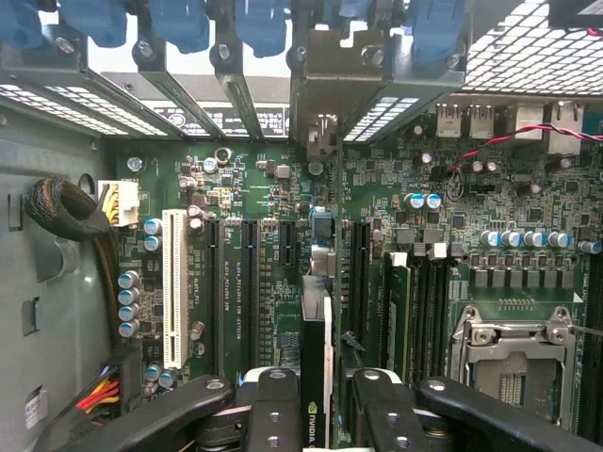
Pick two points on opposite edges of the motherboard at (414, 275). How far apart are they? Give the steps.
Actual size ≈ 27.3 cm
Endpoints: (120, 294), (591, 265)
Apparent size = √((591 - 120)² + (294 - 265)²) = 472 px
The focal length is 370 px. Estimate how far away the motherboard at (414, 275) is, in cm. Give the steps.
Distance from the camera = focal length · actual size / apparent size = 370 · 27.3 / 472 = 21.4 cm
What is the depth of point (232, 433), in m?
0.09
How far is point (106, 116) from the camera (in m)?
0.15
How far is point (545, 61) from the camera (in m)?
0.13
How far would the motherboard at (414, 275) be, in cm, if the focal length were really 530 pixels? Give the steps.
Distance from the camera = focal length · actual size / apparent size = 530 · 27.3 / 472 = 30.7 cm
